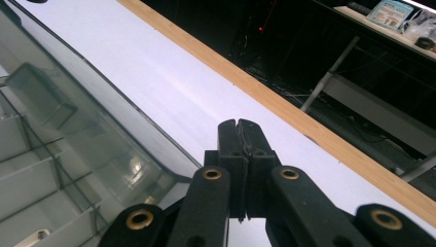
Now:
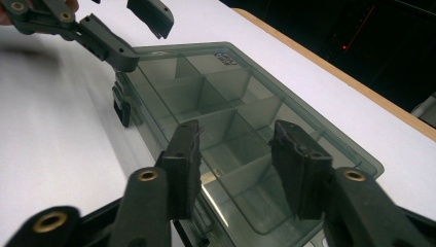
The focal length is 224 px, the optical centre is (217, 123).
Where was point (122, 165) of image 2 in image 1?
out of view
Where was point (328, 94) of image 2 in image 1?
[210, 98]
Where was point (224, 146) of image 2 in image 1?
[64, 192]
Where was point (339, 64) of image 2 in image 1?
[258, 45]
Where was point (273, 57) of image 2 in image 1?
[156, 60]
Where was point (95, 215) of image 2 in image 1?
on the gripper
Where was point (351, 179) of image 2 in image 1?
on the gripper
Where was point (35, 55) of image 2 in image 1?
out of view
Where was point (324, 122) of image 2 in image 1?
[169, 151]
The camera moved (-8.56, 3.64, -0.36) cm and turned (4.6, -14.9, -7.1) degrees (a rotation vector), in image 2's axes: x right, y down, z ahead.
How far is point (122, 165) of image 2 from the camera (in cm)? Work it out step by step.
In image 1: out of view, so can't triangulate
Estimated depth ≈ 16.6 cm
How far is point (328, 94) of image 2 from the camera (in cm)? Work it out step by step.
In image 1: (210, 98)
Lens distortion: small
Without the rotation = (210, 98) rotated by (-4.6, 14.9, 7.1) degrees = (271, 119)
Shift in x = 271 - 328 = -57 px
Pixels from centre = 271 - 217 = 54 px
Depth = (focal length · move right - pixels from centre · move ahead) / shift = (224 · (-8.56) - 54 · (-0.36)) / (-57) = (-1917.44 - (-19.44)) / (-57) = -1898 / (-57) = 33.3 cm
